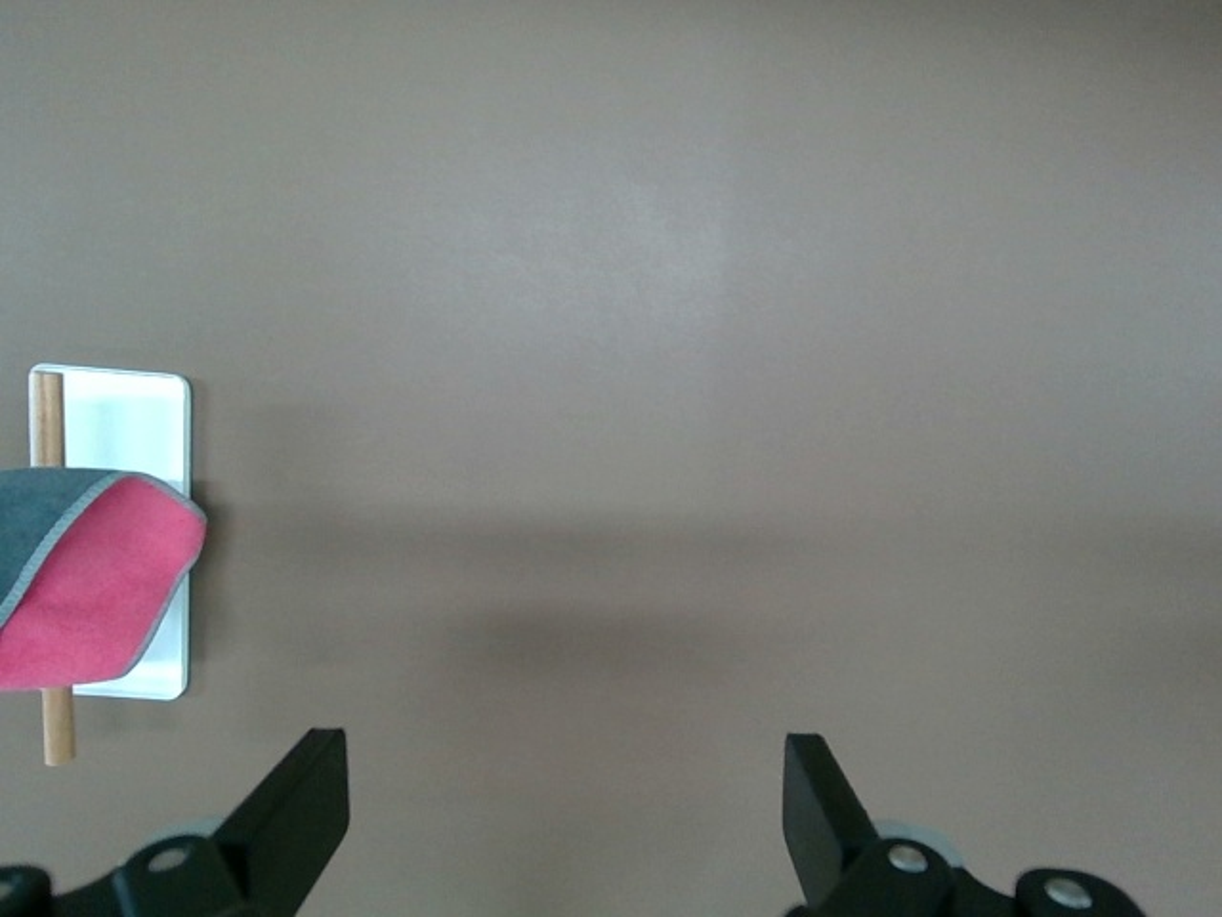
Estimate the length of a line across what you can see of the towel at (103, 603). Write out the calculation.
Actual size ≈ 13.1 cm
Edge pixels: (103, 470), (103, 681)
Size in pixels = 681 - 470 = 211 px
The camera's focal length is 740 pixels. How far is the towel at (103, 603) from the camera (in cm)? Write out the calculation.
Depth = focal length · actual size / size in pixels = 740 · 13.1 / 211 = 45.9 cm
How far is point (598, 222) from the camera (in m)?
0.513
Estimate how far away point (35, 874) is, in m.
0.100
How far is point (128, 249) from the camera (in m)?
0.508
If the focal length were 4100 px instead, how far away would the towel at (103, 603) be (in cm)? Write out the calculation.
Depth = focal length · actual size / size in pixels = 4100 · 13.1 / 211 = 254.5 cm
